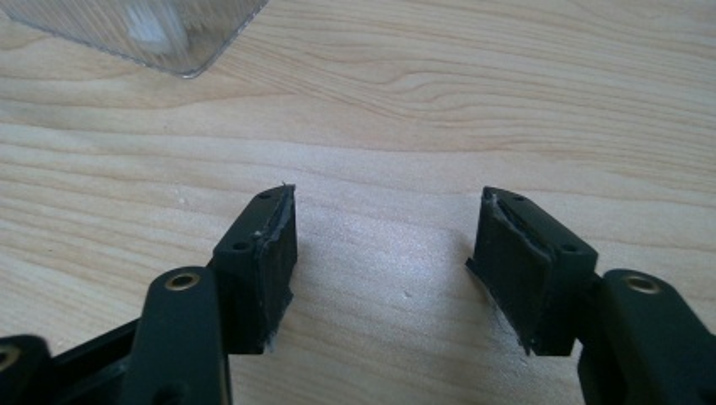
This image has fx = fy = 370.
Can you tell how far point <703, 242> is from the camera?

Depth: 11.1 cm.

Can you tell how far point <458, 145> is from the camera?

Depth: 12.8 cm.

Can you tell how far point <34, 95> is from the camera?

Depth: 13.8 cm.

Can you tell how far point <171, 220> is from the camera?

Depth: 11.4 cm.

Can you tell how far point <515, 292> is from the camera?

Depth: 7.7 cm.

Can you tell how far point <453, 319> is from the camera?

Depth: 10.0 cm.

